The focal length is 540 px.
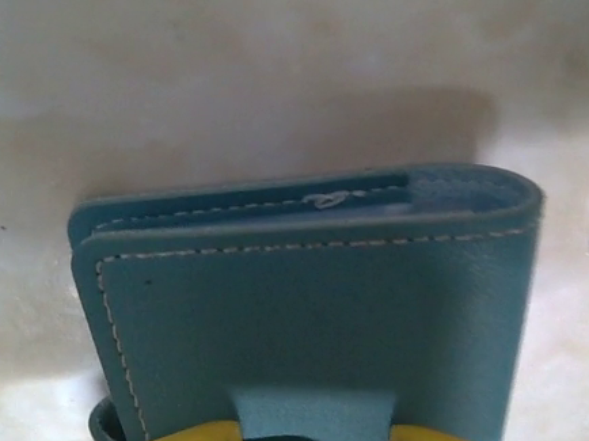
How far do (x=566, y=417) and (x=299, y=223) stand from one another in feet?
0.32

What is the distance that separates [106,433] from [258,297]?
45 millimetres

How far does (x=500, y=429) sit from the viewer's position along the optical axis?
0.303ft

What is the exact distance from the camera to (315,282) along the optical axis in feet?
0.25

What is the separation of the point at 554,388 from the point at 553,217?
0.05 meters

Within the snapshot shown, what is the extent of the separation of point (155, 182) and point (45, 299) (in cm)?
3.0

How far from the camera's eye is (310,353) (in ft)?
0.27

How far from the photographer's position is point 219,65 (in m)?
0.08

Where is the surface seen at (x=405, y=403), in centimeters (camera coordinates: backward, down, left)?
(-8.6, 3.0, -1.8)

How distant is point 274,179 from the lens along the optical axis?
9.2cm

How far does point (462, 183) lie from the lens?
0.285 ft

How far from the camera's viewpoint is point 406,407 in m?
0.09

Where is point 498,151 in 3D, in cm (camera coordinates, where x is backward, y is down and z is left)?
(-9.6, -1.2, -3.7)

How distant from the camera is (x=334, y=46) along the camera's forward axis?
84 millimetres

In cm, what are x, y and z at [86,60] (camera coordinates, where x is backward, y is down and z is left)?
(-8.1, -2.3, 3.1)

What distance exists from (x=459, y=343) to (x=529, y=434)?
0.07 m

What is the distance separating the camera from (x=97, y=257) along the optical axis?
0.248 feet

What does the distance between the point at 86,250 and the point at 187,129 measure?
0.98 inches
